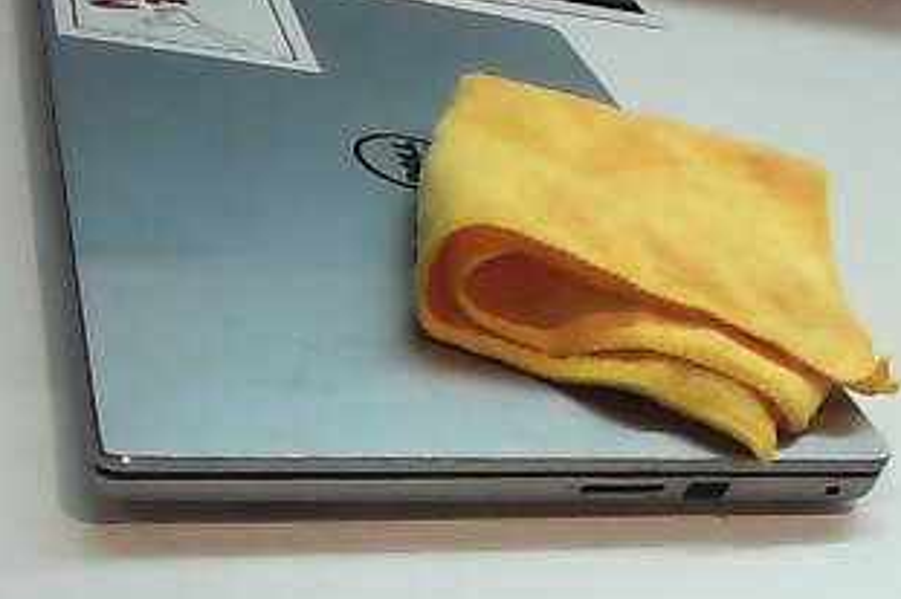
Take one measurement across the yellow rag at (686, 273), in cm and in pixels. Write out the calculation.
Physical size: about 15.1 cm
Endpoints: (425, 177), (871, 341)
Size in the image = sqrt((871 - 425)^2 + (341 - 177)^2) = 475 px
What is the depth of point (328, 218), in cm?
40.9
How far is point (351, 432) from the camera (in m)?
0.327
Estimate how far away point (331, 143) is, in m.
0.451
